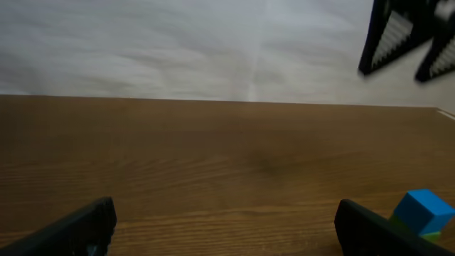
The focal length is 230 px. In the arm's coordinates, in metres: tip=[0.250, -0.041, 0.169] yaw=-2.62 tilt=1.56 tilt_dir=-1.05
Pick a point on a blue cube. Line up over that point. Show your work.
Blue cube: pixel (424, 208)
Spot straight below the gripper: below the picture
Gap right in the picture ≈ 0.229 m
Gap up in the picture ≈ 0.128 m
Picture right, in the arm's axes = (cos(yaw), sin(yaw)) = (cos(-2.62), sin(-2.62)) = (-0.867, -0.498)
Picture up, in the arm's axes = (-sin(yaw), cos(yaw)) = (0.498, -0.867)
Move = gap right × picture right + gap up × picture up = 0.229 × (-0.867, -0.498) + 0.128 × (0.498, -0.867) = (-0.135, -0.225) m
New position = tip + move = (0.250, -0.041) + (-0.135, -0.225) = (0.115, -0.266) m
Distance to move = √((-0.135)² + (-0.225)²) = 0.262 m
Lined up before moving (within 0.02 m)? 0.262 ≥ 0.02, so no
